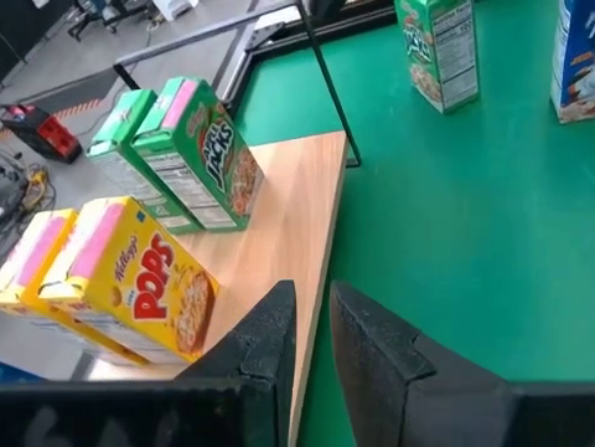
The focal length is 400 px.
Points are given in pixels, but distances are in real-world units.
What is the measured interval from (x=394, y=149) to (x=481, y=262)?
6.13 inches

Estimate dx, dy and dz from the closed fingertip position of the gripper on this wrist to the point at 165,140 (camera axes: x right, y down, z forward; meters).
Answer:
(-0.100, -0.080, 0.178)

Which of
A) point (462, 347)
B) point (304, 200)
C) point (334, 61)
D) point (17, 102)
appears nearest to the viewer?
point (462, 347)

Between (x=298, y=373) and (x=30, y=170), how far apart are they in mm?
3249

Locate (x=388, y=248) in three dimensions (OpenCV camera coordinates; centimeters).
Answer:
(7.9, 2.2, 35.5)

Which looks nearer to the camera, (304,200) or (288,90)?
(304,200)

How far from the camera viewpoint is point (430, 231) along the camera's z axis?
350mm

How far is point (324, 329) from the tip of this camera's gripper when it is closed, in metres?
0.232

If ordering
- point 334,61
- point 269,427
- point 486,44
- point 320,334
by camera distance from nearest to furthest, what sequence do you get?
point 269,427
point 320,334
point 486,44
point 334,61

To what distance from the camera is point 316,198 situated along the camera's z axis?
14.28 inches

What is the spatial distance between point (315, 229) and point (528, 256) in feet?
0.532

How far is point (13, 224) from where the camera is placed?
244.6cm

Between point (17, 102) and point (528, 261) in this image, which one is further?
point (17, 102)

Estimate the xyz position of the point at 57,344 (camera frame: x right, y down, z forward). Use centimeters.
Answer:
(-101.5, 51.2, 163.0)

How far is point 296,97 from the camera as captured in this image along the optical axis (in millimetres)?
551

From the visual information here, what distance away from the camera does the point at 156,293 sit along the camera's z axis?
269 mm

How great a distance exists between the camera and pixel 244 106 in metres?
0.589

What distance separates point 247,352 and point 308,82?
54.1 cm

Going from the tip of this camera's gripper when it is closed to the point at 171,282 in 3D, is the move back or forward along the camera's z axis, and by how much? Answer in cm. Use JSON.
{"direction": "forward", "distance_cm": 17.4}

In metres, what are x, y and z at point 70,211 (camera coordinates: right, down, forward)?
(-0.160, -0.008, 0.272)

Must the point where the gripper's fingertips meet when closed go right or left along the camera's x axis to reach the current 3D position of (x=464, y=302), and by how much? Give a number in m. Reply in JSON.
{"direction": "right", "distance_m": 0.119}

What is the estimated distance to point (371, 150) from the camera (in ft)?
1.429

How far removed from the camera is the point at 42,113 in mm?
2531

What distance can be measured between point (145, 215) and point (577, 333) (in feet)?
0.963

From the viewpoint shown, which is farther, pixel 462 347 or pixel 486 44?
pixel 486 44

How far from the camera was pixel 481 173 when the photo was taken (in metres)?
0.365

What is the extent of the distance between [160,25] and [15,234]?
2267mm
